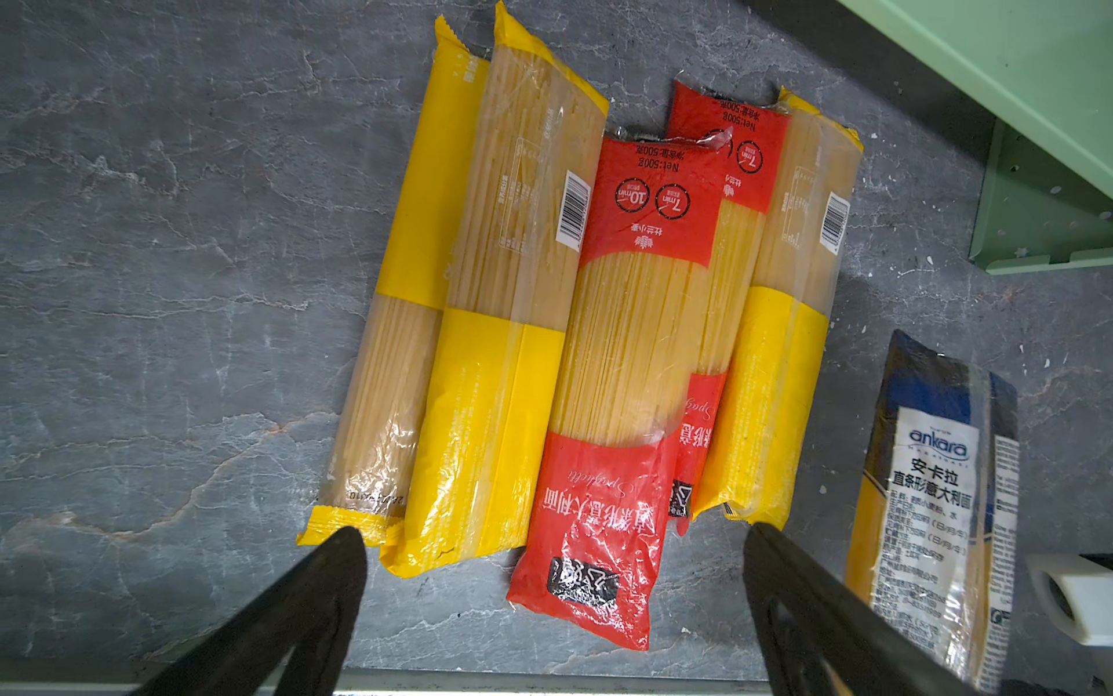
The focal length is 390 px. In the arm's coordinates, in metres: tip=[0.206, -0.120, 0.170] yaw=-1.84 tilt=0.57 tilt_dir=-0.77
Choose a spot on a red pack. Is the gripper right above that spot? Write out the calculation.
Red pack: pixel (589, 566)
Spot straight below the gripper: (491, 442)
Error right in the picture ≈ 0.057 m
Error up in the picture ≈ -0.072 m
Picture right, in the arm's axes = (cos(yaw), sin(yaw)) = (cos(-1.84), sin(-1.84)) = (-0.266, -0.964)
Picture up, in the arm's axes = (-sin(yaw), cos(yaw)) = (0.964, -0.266)
Move = error right × picture right + error up × picture up = 0.057 × (-0.266, -0.964) + (-0.072) × (0.964, -0.266) = (-0.085, -0.036) m
New position = tip + move = (0.206, -0.120) + (-0.085, -0.036) = (0.121, -0.156) m
Distance to move = √((-0.085)² + (-0.036)²) = 0.092 m
Lined up (within 0.02 m)? 0.092 ≥ 0.02, so no
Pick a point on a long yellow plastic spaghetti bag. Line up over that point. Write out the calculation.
Long yellow plastic spaghetti bag: pixel (542, 112)
Spot straight below the gripper: (491, 442)
Error right in the picture ≈ 0.026 m
Error up in the picture ≈ 0.164 m
Picture right, in the arm's axes = (cos(yaw), sin(yaw)) = (cos(-1.84), sin(-1.84)) = (-0.266, -0.964)
Picture up, in the arm's axes = (-sin(yaw), cos(yaw)) = (0.964, -0.266)
Move = error right × picture right + error up × picture up = 0.026 × (-0.266, -0.964) + 0.164 × (0.964, -0.266) = (0.151, -0.069) m
New position = tip + move = (0.206, -0.120) + (0.151, -0.069) = (0.357, -0.189) m
Distance to move = √(0.151² + (-0.069)²) = 0.166 m
Lined up before the move (within 0.02 m)? 0.166 ≥ 0.02, so no
